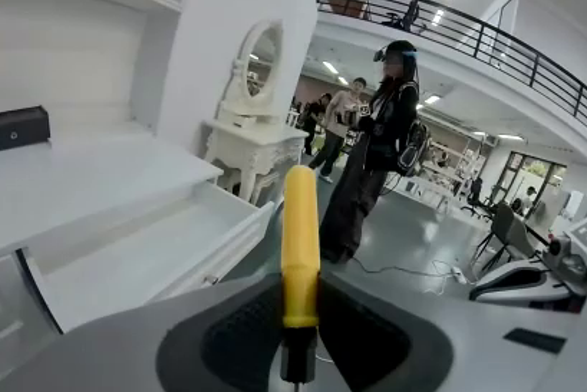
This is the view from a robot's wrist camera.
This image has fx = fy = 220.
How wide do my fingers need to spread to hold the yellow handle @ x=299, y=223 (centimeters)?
2.0 cm

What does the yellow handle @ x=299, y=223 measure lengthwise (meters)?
0.090 m

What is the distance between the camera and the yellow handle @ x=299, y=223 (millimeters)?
118 mm

